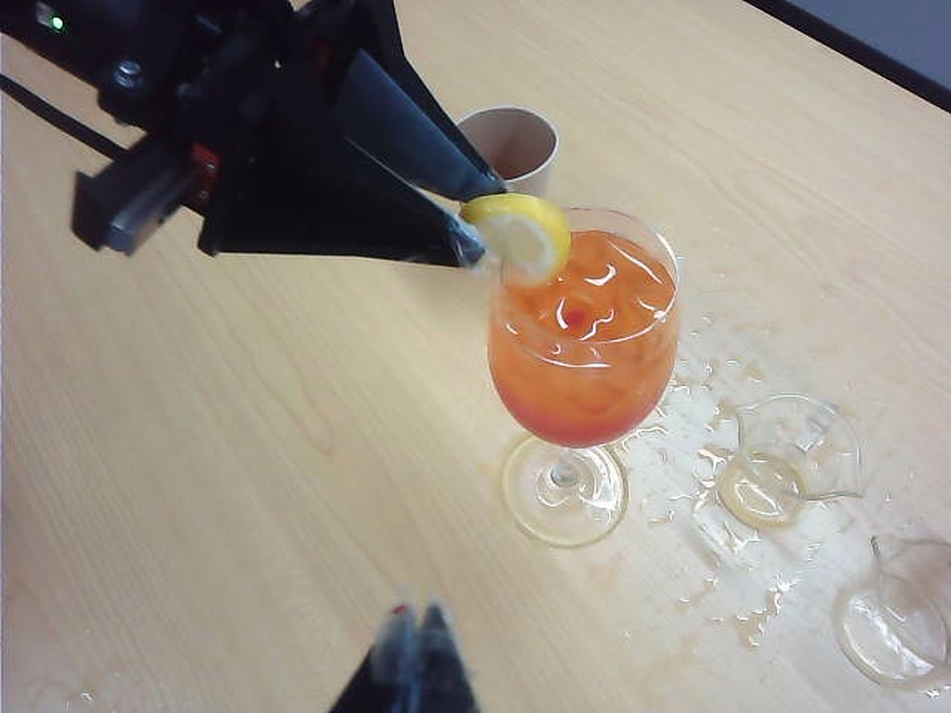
Q: Which is nearer the gripper, the paper cup or the lemon slice? Answer in JSON.
A: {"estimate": "lemon slice"}
